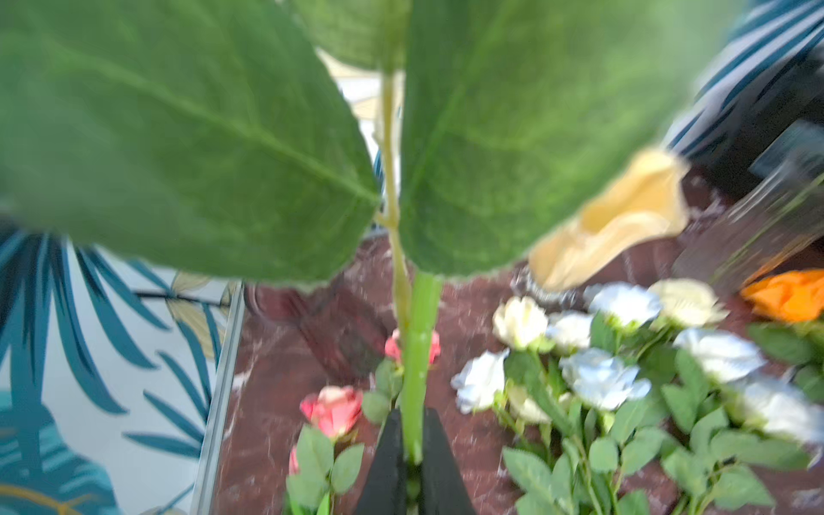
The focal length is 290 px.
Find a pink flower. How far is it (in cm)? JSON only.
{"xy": [330, 408], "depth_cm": 36.4}
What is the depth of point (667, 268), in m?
0.458
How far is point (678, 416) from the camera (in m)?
0.318
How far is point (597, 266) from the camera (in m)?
0.329
